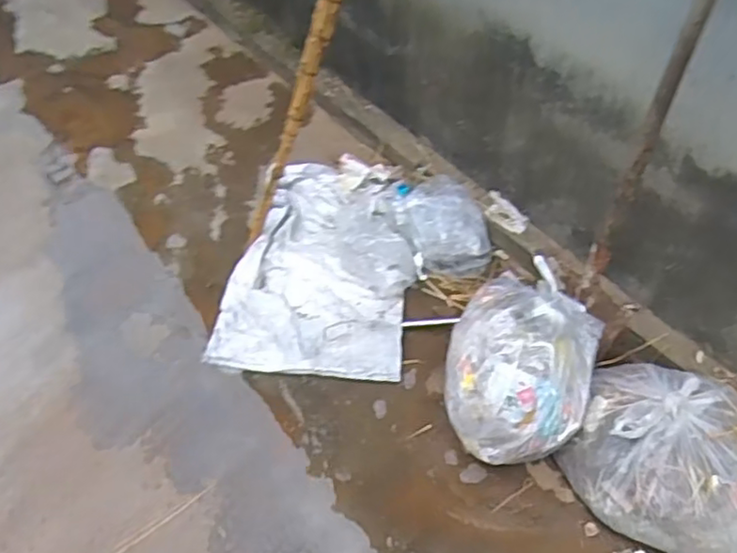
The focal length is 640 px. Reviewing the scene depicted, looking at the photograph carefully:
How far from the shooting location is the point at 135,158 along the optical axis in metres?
2.344

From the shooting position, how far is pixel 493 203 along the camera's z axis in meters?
1.876

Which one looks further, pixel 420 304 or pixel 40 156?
pixel 40 156

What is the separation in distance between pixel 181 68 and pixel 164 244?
108.0cm

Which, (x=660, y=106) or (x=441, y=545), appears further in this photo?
(x=441, y=545)

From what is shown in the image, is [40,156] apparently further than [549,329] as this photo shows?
Yes

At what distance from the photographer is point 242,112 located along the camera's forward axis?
246.8cm

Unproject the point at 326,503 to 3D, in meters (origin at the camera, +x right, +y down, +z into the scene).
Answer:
(-0.092, 0.497, 1.411)

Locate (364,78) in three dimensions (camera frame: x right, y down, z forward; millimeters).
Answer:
(-14, -664, 2161)

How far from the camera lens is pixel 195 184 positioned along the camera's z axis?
2163 millimetres

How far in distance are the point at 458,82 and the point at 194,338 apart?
39.26 inches

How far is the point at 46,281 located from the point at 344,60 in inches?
47.24

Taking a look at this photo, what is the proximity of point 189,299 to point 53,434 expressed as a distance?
0.481 meters

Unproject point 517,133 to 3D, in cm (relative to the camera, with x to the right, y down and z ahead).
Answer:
(38.8, -37.3, 167.6)

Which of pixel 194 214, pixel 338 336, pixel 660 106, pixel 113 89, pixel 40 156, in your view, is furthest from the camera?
pixel 113 89

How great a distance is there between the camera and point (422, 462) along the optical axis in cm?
147.7

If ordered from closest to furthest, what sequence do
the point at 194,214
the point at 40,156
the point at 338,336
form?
the point at 338,336 → the point at 194,214 → the point at 40,156

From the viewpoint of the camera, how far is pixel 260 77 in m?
2.644

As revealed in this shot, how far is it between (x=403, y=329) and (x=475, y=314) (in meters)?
0.294

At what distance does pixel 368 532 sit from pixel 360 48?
148.2cm

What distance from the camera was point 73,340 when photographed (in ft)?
5.761

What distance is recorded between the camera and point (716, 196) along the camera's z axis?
1.255 m

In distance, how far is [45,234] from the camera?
211.0cm
